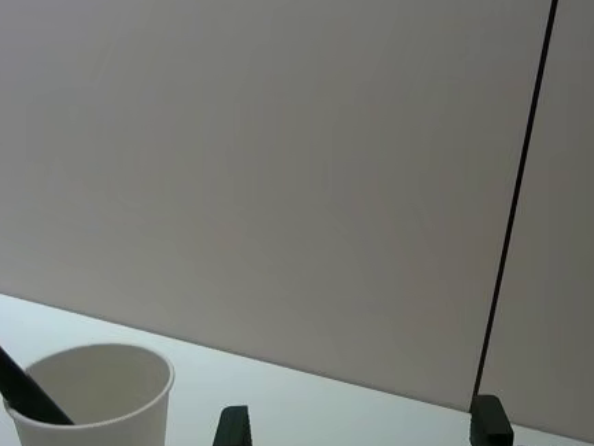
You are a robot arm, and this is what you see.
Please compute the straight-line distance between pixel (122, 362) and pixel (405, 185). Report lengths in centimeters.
About 25.6 centimeters

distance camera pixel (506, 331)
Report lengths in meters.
About 0.444 meters

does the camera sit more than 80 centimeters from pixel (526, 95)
No

